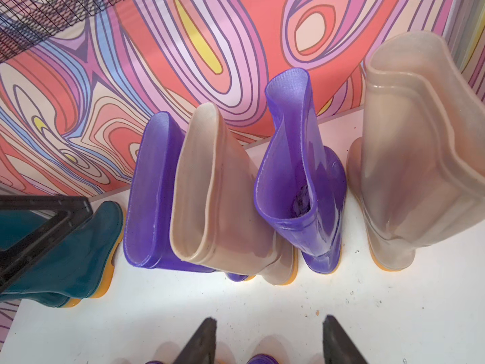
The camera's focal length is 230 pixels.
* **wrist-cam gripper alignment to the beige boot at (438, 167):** 0.117 m right, 0.035 m up
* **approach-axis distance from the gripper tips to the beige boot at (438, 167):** 0.090 m
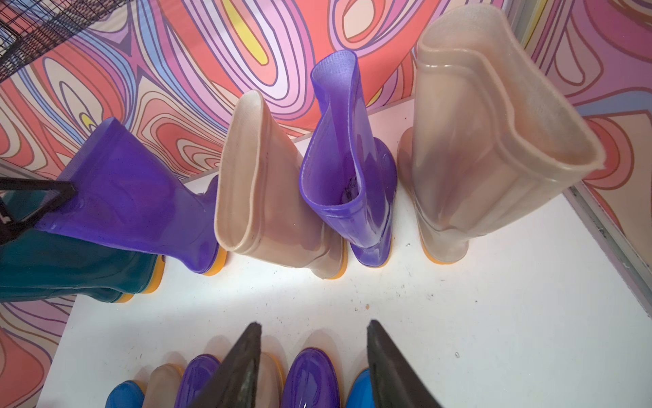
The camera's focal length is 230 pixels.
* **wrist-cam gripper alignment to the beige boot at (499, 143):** 0.117 m right, 0.055 m up
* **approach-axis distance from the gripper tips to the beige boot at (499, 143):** 0.084 m
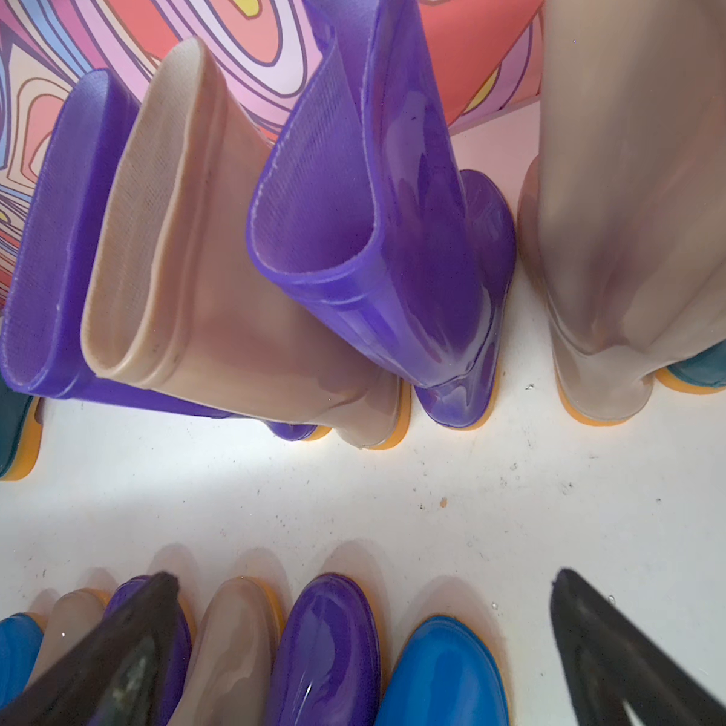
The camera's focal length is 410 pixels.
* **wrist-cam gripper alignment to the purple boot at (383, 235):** 0.004 m right, 0.067 m up
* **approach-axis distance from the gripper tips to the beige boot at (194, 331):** 0.084 m
